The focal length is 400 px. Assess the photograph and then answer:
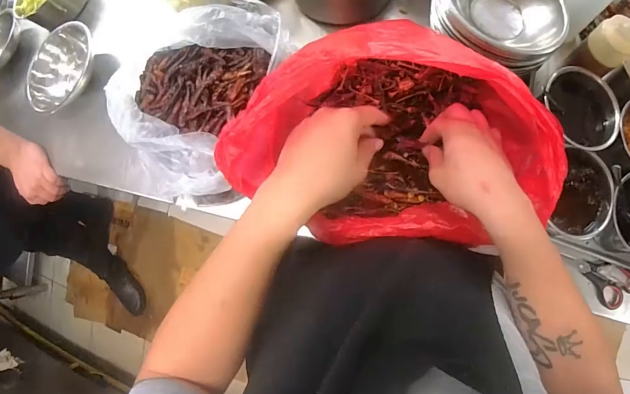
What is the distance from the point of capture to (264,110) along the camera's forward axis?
1.151 ft

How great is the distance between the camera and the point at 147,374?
1.004 feet

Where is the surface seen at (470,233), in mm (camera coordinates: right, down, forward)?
(162, 36, 392)

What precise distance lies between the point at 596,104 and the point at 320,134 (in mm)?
418

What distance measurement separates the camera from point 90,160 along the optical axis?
610 mm

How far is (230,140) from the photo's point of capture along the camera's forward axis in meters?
0.36

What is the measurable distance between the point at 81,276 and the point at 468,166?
1.55 metres

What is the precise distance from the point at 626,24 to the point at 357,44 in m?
0.33

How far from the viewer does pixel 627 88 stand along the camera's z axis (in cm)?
46.3

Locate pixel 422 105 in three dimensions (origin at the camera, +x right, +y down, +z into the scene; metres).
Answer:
(0.125, -0.112, 0.456)

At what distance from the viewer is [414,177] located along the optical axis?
0.45 metres

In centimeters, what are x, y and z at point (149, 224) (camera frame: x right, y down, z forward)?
(-64.0, 8.7, 143.7)

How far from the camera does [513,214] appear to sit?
0.33 m

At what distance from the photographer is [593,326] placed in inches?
11.48

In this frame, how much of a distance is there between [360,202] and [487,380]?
0.25 metres

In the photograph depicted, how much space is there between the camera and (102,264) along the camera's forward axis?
1.33 meters
